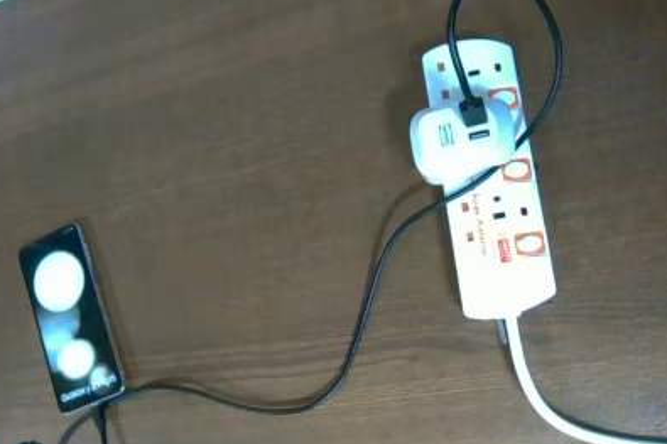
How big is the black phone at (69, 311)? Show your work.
True size ~ 16.5 cm
Opposite edges: (49, 234), (94, 404)
Size in the image = sqrt((94 - 49)**2 + (404 - 234)**2) = 176 px
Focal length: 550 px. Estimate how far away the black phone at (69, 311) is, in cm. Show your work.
Distance from the camera = focal length * true size / size in the image = 550 * 16.5 / 176 = 51.6 cm
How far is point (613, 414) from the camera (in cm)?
38.7
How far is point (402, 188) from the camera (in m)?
0.439
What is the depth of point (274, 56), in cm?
47.9
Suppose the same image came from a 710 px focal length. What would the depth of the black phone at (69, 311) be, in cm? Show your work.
Distance from the camera = focal length * true size / size in the image = 710 * 16.5 / 176 = 66.6 cm
